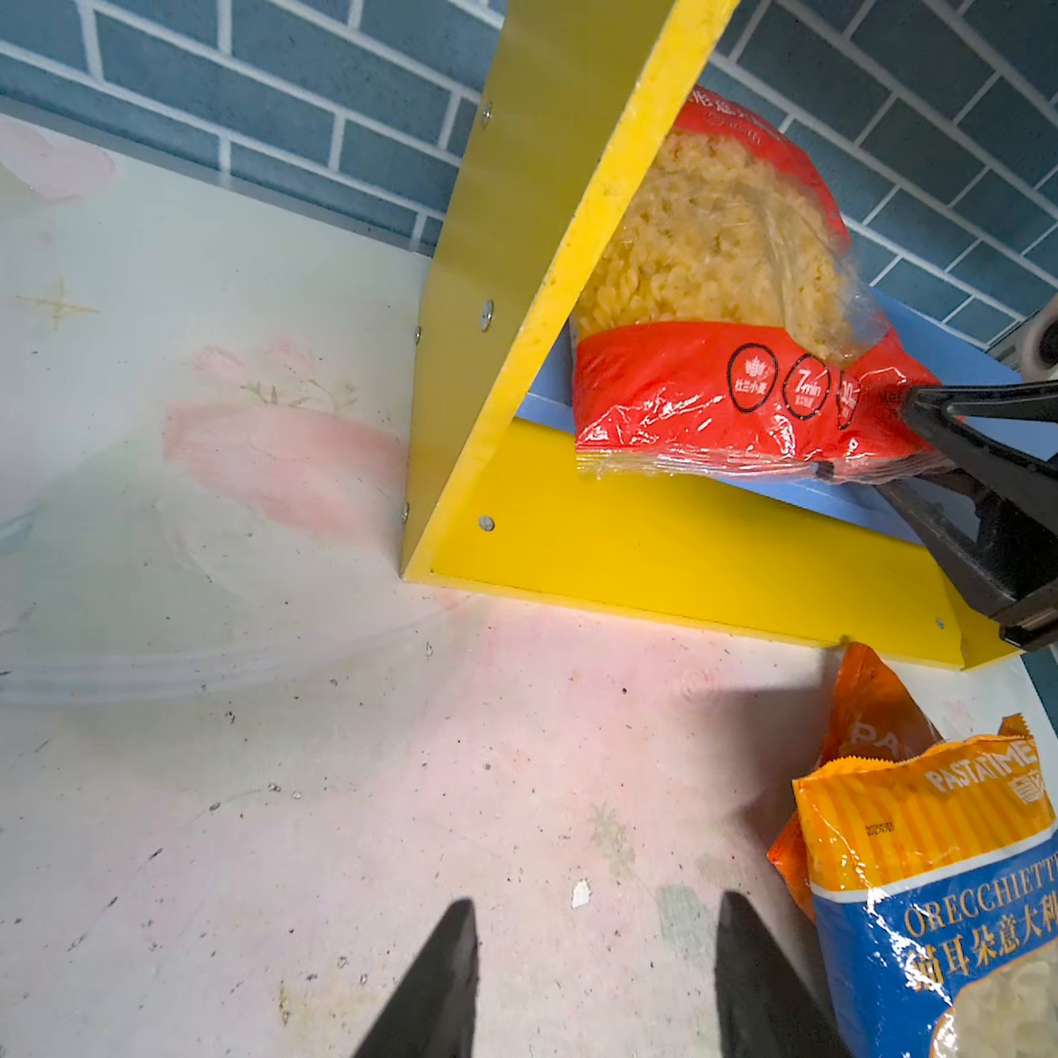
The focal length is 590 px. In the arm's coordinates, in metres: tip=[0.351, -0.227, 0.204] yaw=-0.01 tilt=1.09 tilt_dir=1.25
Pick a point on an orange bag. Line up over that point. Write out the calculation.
Orange bag: pixel (877, 725)
Where the gripper would land: (343, 946)
Offset right in the picture: about 0.301 m
Offset up in the picture: about 0.114 m
Picture right, in the arm's axes = (cos(yaw), sin(yaw)) = (cos(-0.01), sin(-0.01)) = (1.000, -0.010)
Picture up, in the arm's axes = (-sin(yaw), cos(yaw)) = (0.010, 1.000)
Move = offset right * picture right + offset up * picture up = 0.301 * (1.000, -0.010) + 0.114 * (0.010, 1.000) = (0.302, 0.111) m
Goal = tip + move = (0.351, -0.227) + (0.302, 0.111) = (0.653, -0.116) m
Length of the move = sqrt(0.302^2 + 0.111^2) = 0.322 m
Lined up before the move (within 0.02 m)? 0.322 >= 0.02, so no
